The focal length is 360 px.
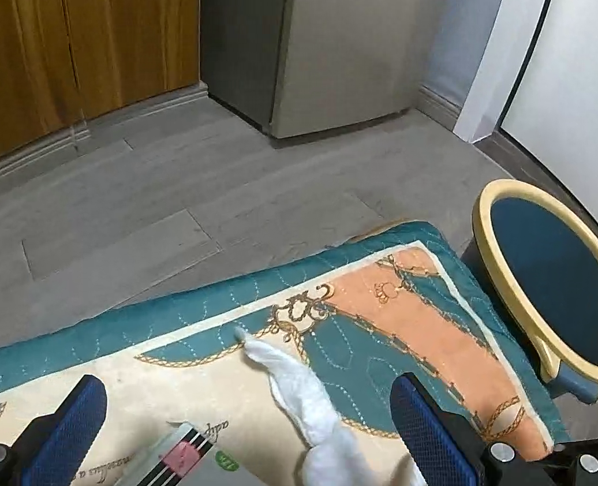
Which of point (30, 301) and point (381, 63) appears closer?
point (30, 301)

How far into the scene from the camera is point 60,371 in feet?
0.570

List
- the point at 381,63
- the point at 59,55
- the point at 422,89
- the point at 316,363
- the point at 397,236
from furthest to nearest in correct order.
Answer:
the point at 422,89 → the point at 381,63 → the point at 59,55 → the point at 397,236 → the point at 316,363

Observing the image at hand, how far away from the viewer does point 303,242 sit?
611 mm

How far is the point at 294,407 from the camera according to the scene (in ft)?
0.626

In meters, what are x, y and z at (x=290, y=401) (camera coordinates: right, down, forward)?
(-0.003, 0.092, 0.194)

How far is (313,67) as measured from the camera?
2.194 ft

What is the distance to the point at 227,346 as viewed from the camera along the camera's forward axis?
21.4cm

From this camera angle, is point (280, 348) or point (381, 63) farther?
point (381, 63)

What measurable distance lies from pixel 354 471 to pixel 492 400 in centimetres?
13.0

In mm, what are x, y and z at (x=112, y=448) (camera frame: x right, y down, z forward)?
(-103, 116, 156)

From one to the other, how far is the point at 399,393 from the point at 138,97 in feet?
2.650

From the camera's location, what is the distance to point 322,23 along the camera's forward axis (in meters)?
0.601

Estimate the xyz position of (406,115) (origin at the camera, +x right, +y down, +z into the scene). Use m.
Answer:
(0.348, -0.410, 1.051)

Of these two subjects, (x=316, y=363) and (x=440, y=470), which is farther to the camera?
(x=316, y=363)

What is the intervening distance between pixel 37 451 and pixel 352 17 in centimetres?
79.9

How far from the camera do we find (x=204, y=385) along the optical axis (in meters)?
0.195

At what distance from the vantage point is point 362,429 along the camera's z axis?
0.194 meters

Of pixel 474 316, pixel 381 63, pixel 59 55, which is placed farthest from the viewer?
pixel 381 63

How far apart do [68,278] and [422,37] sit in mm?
1015

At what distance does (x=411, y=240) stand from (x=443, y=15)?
3.192 ft

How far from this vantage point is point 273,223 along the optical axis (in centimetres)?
62.6

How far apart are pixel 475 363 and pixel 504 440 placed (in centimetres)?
6.4
